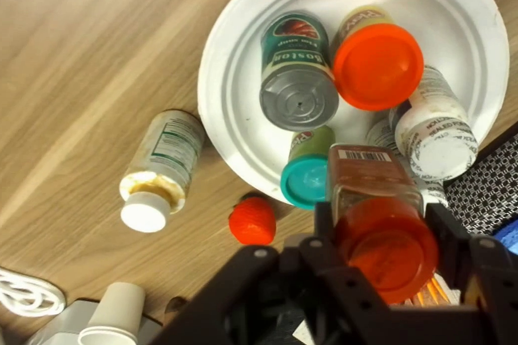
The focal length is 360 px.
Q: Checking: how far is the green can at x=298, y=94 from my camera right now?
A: 7.9 in
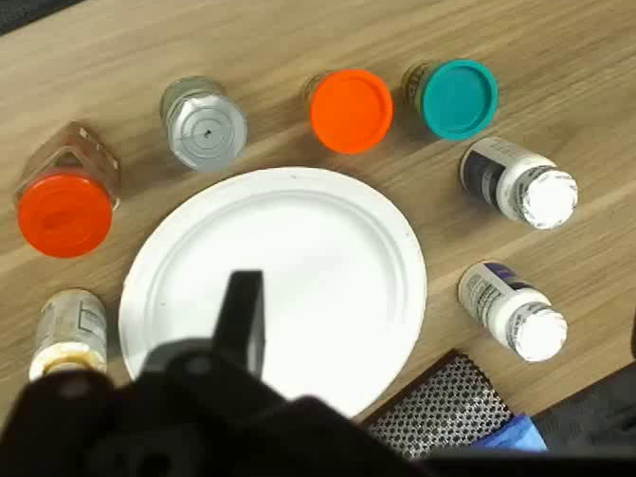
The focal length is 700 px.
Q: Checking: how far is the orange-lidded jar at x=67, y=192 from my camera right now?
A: 13.2 in
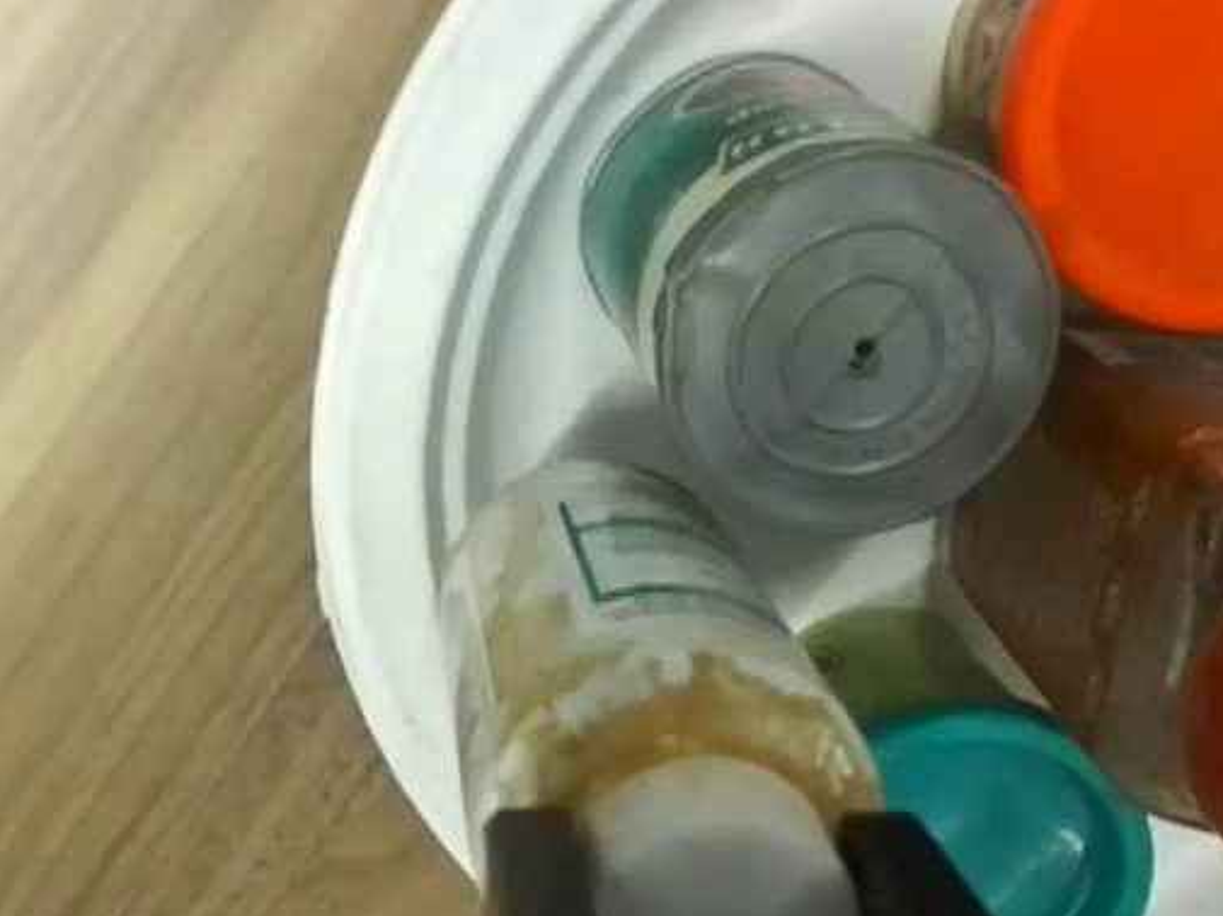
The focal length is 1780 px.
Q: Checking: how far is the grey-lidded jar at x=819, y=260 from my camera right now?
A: 7.5 in
